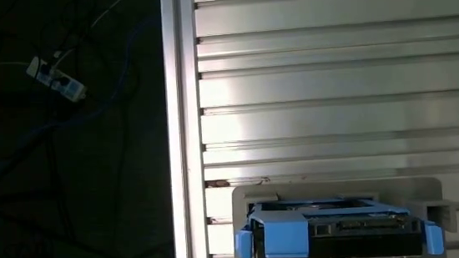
estimated depth of the white power strip = 1.2 m
